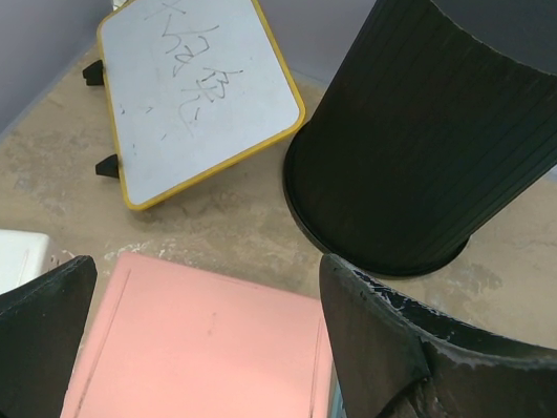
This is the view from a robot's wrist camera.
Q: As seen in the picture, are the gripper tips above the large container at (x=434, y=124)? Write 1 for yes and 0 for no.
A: 0
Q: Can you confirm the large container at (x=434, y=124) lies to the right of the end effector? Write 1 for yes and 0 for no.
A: 1
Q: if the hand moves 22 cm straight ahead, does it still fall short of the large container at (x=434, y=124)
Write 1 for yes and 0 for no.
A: 0
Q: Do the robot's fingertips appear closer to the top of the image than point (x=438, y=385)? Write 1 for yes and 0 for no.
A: 1
